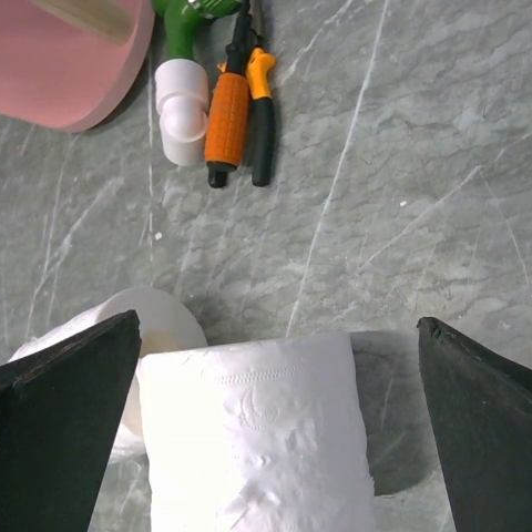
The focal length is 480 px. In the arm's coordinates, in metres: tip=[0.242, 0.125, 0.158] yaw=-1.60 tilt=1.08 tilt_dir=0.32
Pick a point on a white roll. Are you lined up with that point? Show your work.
White roll: at (251, 405)
Going straight down, the gripper lands at: (425, 319)
Gap right in the picture ~ -0.046 m
Gap up in the picture ~ -0.036 m
Picture right, in the arm's axes = (cos(yaw), sin(yaw)) = (cos(-1.60), sin(-1.60)) = (-0.029, -1.000)
Picture up, in the arm's axes = (-sin(yaw), cos(yaw)) = (1.000, -0.029)
Move = gap right * picture right + gap up * picture up = -0.046 * (-0.029, -1.000) + (-0.036) * (1.000, -0.029) = (-0.035, 0.047) m
Goal = tip + move = (0.242, 0.125) + (-0.035, 0.047) = (0.207, 0.172) m
Length of the move = sqrt((-0.035)**2 + 0.047**2) = 0.059 m
Lined up (within 0.02 m)? 0.059 >= 0.02, so no
